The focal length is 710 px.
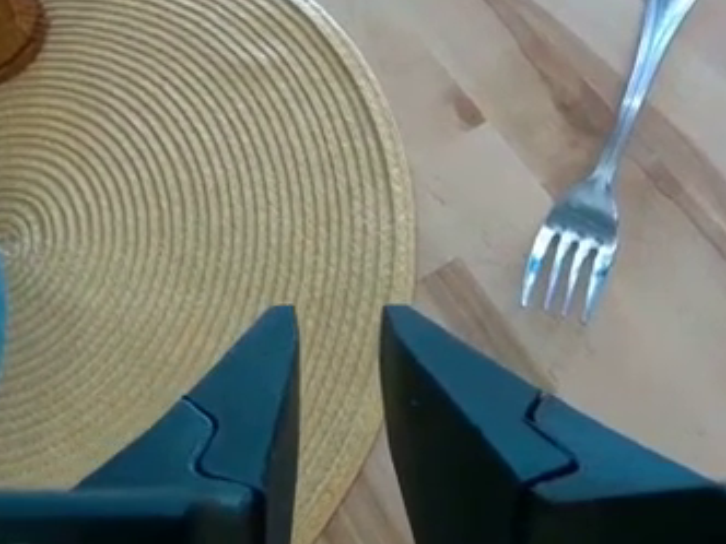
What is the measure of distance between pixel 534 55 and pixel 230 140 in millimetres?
137

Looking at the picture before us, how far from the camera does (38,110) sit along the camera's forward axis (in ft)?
1.056

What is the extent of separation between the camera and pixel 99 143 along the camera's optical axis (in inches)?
12.33

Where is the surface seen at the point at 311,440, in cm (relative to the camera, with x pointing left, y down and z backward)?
(2.0, 6.1, -26.5)

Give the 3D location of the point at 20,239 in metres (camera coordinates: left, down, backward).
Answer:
(0.152, -0.014, -0.302)

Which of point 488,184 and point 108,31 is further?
point 108,31

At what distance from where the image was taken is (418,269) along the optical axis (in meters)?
0.284

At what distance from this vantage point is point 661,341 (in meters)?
0.269

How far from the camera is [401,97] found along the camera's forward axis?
309 mm

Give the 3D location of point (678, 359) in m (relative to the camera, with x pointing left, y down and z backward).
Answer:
(-0.111, 0.030, -0.267)

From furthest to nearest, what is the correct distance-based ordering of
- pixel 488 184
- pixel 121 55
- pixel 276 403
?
pixel 121 55 > pixel 488 184 > pixel 276 403

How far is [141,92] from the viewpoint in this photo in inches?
12.57

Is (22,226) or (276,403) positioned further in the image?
(22,226)

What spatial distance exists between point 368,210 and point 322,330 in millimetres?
52

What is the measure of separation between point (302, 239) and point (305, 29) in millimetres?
103

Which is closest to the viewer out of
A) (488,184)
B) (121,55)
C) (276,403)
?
(276,403)

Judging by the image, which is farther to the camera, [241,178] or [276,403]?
[241,178]

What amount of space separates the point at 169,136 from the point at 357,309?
0.118m

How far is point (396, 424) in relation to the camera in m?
0.099

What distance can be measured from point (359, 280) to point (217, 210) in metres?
0.068

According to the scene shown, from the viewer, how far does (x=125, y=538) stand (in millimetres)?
33

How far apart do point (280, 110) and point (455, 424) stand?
0.251m

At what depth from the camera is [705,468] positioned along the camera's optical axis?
0.255 metres
